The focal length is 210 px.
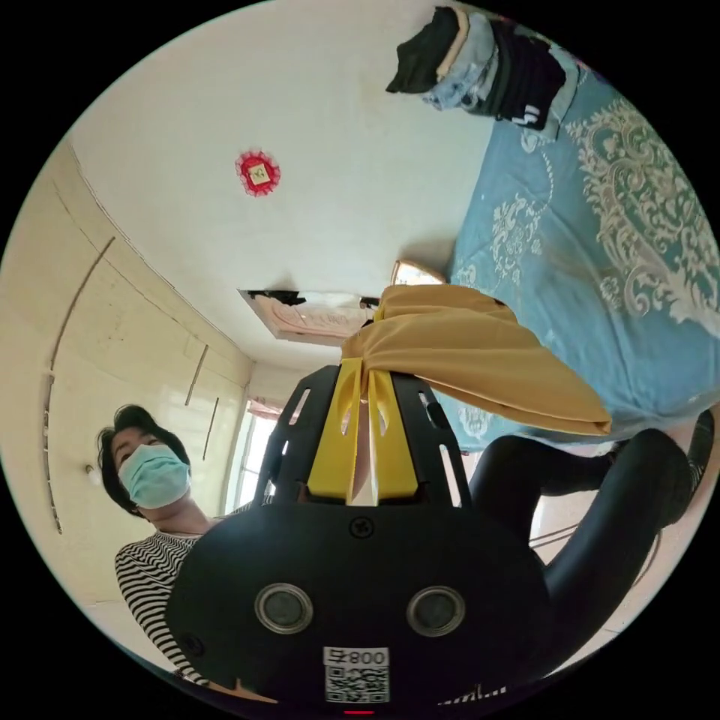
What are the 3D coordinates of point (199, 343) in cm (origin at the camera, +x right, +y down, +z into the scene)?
(-235.8, -34.9, 248.7)

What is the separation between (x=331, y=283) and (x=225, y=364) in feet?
8.364

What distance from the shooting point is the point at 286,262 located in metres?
1.477

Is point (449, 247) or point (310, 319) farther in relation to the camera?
point (310, 319)

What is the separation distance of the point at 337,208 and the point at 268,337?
86.71 inches

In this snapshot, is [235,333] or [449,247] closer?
[449,247]

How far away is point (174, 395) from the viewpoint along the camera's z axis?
2.083 m

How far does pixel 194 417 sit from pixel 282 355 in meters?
1.704

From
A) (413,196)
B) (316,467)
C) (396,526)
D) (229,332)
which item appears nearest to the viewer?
(396,526)

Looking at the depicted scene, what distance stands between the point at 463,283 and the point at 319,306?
58.94 inches

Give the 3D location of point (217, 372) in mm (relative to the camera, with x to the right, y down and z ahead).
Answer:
(-2341, 80, 2895)

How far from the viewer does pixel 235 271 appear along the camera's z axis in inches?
64.03

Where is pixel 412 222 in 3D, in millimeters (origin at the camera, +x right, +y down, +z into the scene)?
(288, -839, 1027)

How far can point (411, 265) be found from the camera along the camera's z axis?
1218mm

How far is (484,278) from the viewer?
728mm

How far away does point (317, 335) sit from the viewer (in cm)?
276.6

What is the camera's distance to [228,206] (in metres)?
1.009

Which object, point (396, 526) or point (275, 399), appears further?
point (275, 399)

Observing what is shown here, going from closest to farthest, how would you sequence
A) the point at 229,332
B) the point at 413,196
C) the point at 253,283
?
the point at 413,196 < the point at 253,283 < the point at 229,332

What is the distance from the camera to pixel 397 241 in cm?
117.3

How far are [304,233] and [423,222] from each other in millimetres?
773

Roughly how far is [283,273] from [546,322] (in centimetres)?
179.3

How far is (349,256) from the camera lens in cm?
136.2
